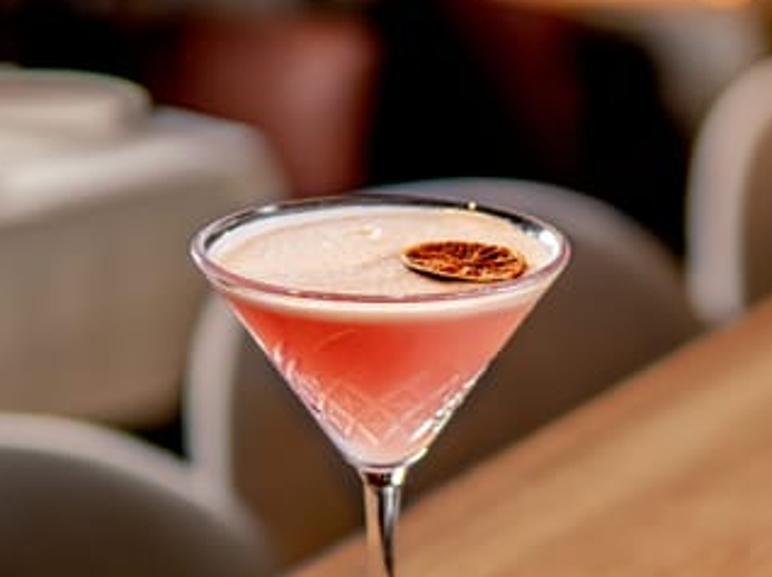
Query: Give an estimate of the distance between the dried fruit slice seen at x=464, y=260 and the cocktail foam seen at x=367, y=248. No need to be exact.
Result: Looks like 3 cm.
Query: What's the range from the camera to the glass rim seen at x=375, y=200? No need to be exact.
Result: 82 cm, roughly.
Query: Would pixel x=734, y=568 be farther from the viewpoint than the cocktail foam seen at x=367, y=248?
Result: Yes.
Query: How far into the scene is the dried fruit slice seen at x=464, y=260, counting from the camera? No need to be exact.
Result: Estimated at 77 cm.
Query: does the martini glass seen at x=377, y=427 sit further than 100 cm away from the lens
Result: No.
